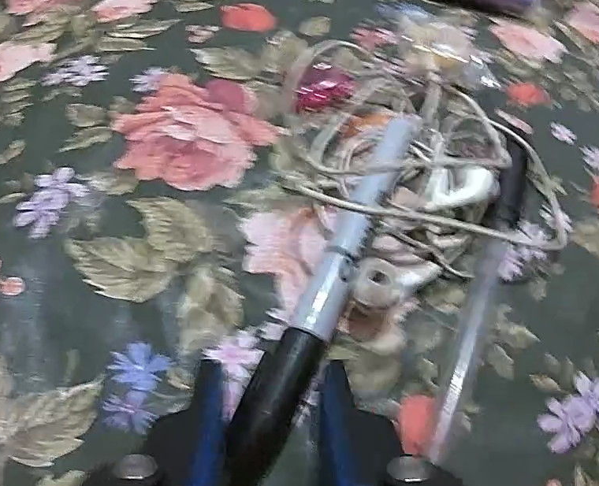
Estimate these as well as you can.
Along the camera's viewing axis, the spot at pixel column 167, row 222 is 15 cm out.
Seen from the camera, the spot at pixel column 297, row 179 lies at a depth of 16 cm.
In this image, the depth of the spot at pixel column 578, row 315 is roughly 14 cm.
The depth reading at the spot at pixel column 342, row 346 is 13 cm.
